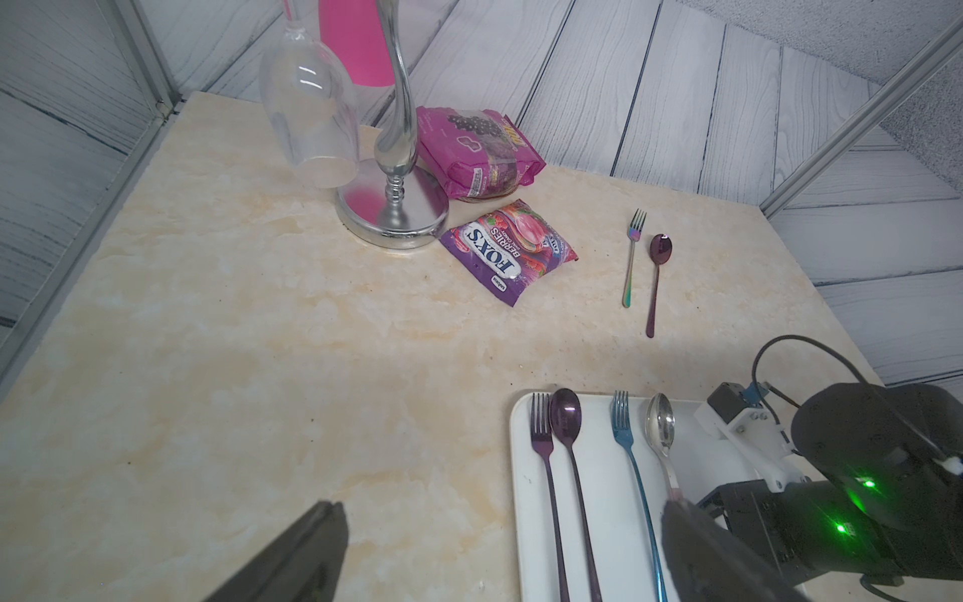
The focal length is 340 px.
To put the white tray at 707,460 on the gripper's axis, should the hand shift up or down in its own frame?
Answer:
For pointing at the white tray at 707,460, the required vertical shift in the gripper's own frame is down.
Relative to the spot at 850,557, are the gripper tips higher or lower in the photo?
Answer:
In the photo, the gripper tips appear higher than the spot at 850,557.
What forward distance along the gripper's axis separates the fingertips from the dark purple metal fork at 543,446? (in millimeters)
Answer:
181 millimeters or so.
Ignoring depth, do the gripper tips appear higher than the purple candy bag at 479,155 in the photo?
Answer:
No.
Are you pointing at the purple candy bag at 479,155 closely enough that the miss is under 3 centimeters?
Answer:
No
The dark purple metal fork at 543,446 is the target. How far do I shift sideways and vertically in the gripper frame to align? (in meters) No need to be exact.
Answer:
Move the gripper 0.05 meters to the right and 0.18 meters down.
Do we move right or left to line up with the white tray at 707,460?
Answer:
Going by the photo, right.
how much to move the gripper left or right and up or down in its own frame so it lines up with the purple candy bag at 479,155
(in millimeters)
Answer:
The alignment correction needed for the purple candy bag at 479,155 in the gripper frame is 11 millimeters to the left and 60 millimeters up.
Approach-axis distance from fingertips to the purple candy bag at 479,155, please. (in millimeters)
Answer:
419 millimeters more.
